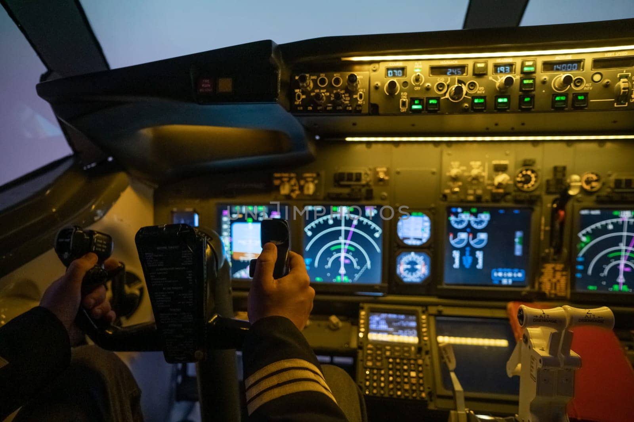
Depth reading at the control yoke at (169, 291)? Use mm. Leave out the unit.
627
